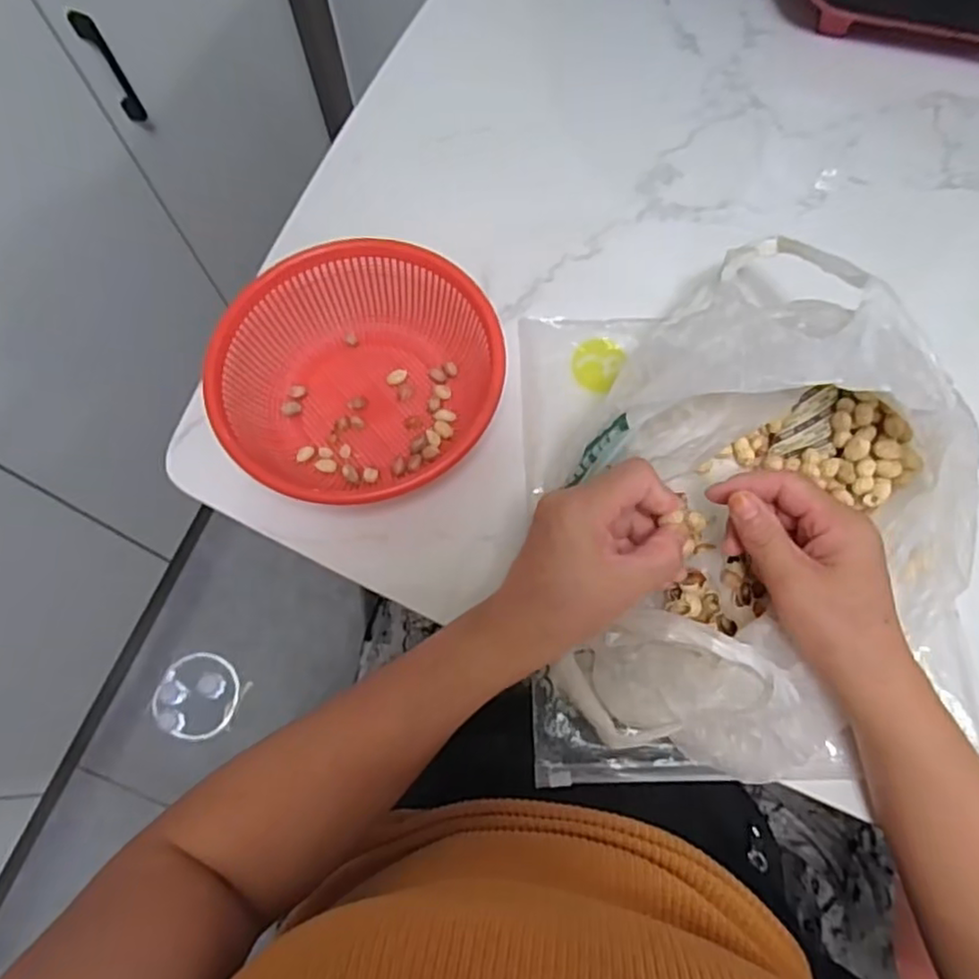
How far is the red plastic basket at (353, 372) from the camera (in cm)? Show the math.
Edge pixels: (202, 370), (505, 370)
Actual span ~ 19.3 cm
Span in the image = 505 - 202 = 303 px
Focal length ~ 670 px
Depth = focal length * actual span / span in the image = 670 * 19.3 / 303 = 42.7 cm
